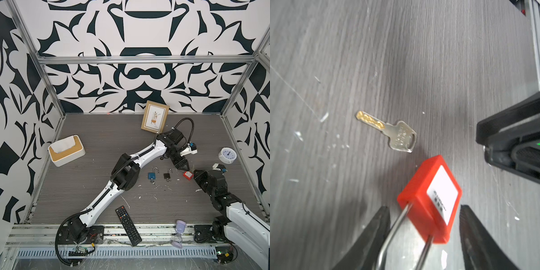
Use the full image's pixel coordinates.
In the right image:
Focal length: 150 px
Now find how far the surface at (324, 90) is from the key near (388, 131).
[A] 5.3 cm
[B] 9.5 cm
[A]
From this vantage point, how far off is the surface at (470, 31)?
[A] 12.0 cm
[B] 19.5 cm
[B]
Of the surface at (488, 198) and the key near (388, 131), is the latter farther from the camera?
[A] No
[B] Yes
[A]
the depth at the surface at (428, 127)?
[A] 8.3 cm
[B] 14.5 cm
[B]
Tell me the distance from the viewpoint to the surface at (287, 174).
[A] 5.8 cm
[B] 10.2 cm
[B]
